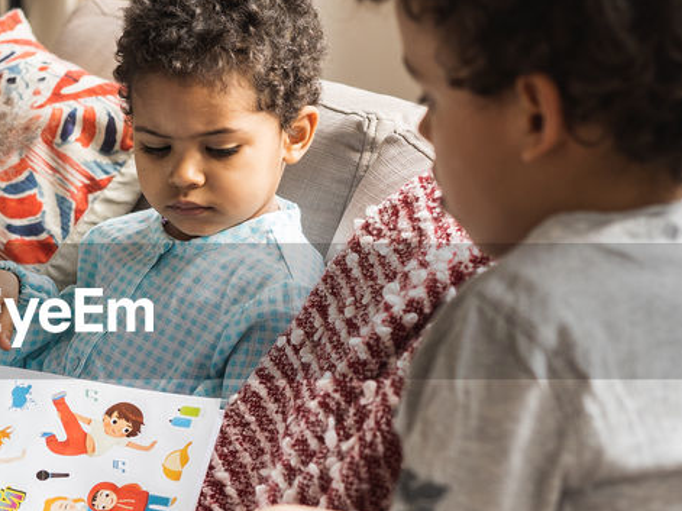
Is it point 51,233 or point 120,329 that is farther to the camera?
point 51,233

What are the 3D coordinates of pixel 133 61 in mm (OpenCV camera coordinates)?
(-198, -186, 1700)

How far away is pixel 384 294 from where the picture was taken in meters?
1.41

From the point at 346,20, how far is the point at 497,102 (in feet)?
6.02

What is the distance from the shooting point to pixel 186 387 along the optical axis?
5.47 ft

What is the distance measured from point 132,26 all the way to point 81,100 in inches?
19.0

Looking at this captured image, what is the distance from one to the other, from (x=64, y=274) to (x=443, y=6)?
107 cm

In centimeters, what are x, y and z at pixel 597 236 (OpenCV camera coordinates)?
(13, -1, 93)

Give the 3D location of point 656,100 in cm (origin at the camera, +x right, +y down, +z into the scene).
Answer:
(16, -8, 92)

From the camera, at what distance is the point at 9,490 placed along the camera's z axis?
144 centimetres

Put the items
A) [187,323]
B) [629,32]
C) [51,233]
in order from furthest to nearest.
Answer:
[51,233] → [187,323] → [629,32]

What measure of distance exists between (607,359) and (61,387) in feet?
2.45

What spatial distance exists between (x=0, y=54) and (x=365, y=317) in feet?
3.33

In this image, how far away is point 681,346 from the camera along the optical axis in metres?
0.91

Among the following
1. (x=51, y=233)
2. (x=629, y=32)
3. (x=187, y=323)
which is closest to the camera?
(x=629, y=32)

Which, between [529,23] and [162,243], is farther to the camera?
[162,243]

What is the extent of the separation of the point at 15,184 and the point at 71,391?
644 mm

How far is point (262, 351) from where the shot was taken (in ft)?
5.36

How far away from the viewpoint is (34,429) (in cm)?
150

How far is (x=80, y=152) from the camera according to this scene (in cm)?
213

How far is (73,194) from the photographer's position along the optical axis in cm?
211

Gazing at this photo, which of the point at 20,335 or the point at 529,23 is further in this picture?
the point at 20,335

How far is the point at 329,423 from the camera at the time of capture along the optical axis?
1.34 meters
